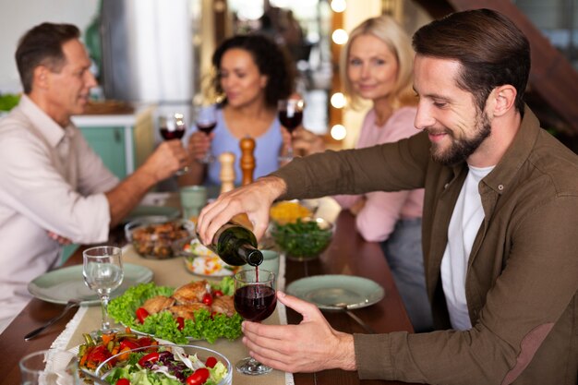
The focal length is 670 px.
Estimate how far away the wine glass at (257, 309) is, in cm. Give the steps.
Opposite edges: (255, 266), (255, 375)
True size ~ 22.0 cm
Apparent size = 375 - 266 = 109 px
Distance = focal length * true size / apparent size = 670 * 22.0 / 109 = 135.2 cm
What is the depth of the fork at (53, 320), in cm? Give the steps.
Opposite edges: (24, 339), (78, 300)
True size ~ 15.7 cm
Apparent size = sqrt((78 - 24)**2 + (339 - 300)**2) = 67 px
Distance = focal length * true size / apparent size = 670 * 15.7 / 67 = 157.0 cm
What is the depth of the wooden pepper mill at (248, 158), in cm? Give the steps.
Opposite edges: (247, 136), (249, 184)
True size ~ 17.7 cm
Apparent size = sqrt((249 - 247)**2 + (184 - 136)**2) = 48 px
Distance = focal length * true size / apparent size = 670 * 17.7 / 48 = 247.1 cm
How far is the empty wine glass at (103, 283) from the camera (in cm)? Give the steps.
Opposite edges: (102, 245), (102, 333)
True size ~ 19.7 cm
Apparent size = 333 - 245 = 88 px
Distance = focal length * true size / apparent size = 670 * 19.7 / 88 = 150.0 cm
